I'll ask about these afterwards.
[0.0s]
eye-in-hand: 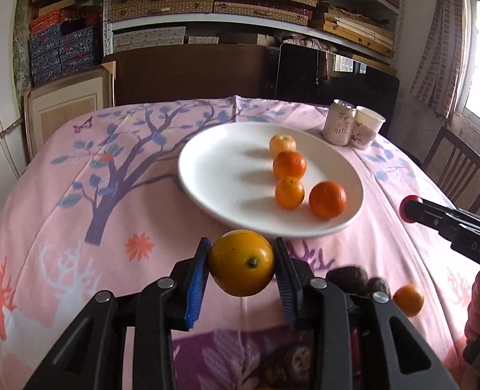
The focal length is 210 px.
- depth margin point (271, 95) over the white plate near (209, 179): 0.816m.
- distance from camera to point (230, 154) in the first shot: 0.327m.
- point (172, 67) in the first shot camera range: 0.900m.
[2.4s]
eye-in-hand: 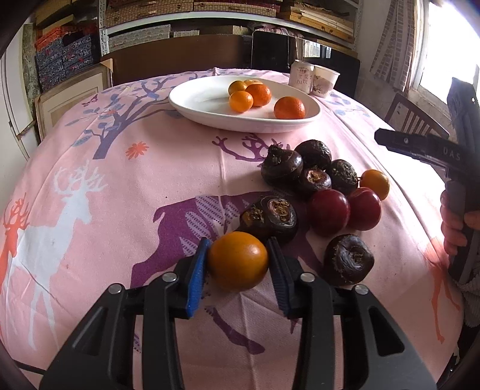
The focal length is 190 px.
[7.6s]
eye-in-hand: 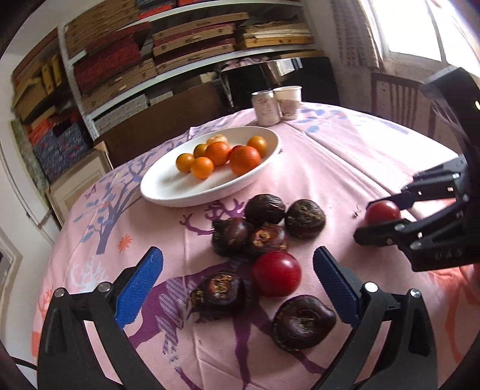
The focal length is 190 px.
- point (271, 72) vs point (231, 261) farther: Point (271, 72).
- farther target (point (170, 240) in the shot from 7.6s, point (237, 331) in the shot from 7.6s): Point (170, 240) in the shot from 7.6s.
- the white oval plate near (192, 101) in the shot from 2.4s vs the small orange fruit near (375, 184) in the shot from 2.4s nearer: The small orange fruit.
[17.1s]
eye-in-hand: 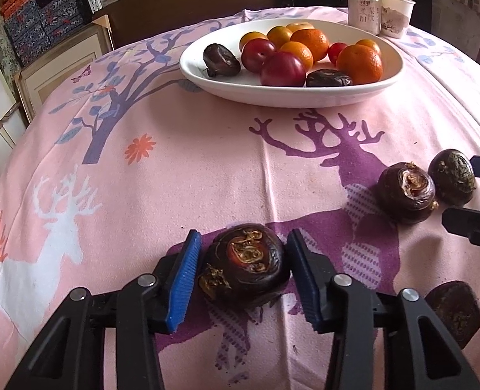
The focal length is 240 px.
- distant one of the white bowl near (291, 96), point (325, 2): Point (325, 2).
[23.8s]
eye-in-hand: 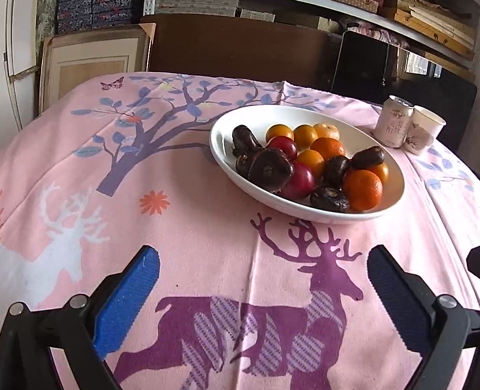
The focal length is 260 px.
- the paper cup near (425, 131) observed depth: 0.373m.
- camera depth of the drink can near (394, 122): 0.392m.
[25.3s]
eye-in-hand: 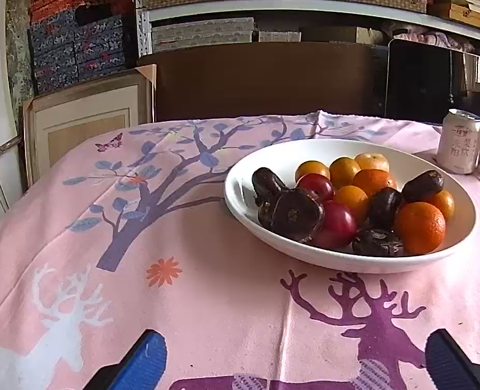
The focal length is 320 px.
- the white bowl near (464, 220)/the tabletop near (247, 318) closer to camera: The tabletop.
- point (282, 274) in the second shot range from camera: 0.084m.
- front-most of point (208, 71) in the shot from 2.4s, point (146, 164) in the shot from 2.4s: Point (146, 164) in the shot from 2.4s.
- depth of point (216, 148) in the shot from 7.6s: 0.299m.
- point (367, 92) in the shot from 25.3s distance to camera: 1.103m.
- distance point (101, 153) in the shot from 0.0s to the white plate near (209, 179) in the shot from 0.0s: 0.220m.
